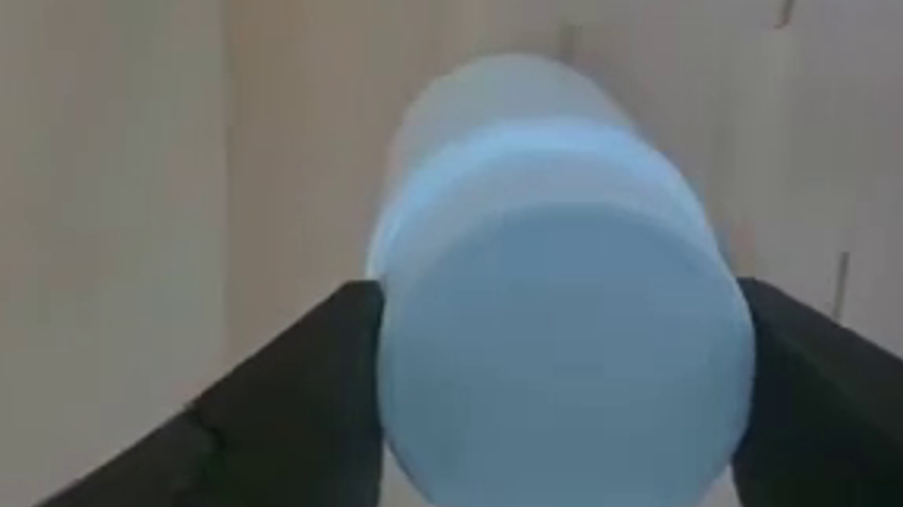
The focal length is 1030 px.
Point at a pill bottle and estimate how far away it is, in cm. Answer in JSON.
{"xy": [564, 344], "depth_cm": 9.3}
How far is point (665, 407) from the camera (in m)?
0.094
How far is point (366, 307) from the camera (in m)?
0.097
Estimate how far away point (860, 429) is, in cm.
7.4
